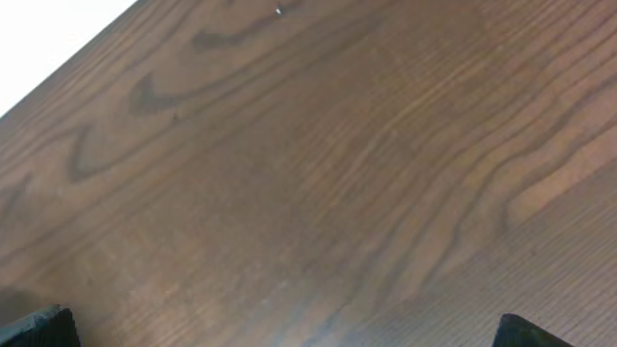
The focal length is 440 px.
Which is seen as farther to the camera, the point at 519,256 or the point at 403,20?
the point at 403,20

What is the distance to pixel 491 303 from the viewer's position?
1.119 ft

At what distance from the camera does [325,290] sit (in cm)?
35.7

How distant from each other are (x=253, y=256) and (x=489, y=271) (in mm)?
188

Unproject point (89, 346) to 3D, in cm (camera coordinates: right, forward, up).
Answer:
(-20.2, 38.0, -15.9)

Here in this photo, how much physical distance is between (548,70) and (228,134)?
0.855ft

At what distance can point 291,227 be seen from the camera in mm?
365

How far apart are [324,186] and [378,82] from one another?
97 mm

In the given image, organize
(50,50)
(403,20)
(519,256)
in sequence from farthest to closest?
(50,50) > (403,20) > (519,256)

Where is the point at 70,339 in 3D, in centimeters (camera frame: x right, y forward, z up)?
(-5.3, 9.2, -3.7)

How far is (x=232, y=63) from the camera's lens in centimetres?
38.2

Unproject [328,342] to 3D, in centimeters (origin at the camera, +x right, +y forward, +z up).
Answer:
(1.6, 35.4, -13.9)

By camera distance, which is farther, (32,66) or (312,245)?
(32,66)

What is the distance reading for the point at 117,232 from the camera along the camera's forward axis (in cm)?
38.4

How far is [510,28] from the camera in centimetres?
35.5

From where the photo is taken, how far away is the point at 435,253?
0.349 m

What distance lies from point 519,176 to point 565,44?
0.107m

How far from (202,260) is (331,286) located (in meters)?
0.113

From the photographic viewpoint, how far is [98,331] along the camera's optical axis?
380 mm

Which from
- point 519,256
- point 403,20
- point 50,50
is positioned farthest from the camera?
point 50,50

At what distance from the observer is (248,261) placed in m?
0.367

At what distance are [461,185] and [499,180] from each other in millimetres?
29
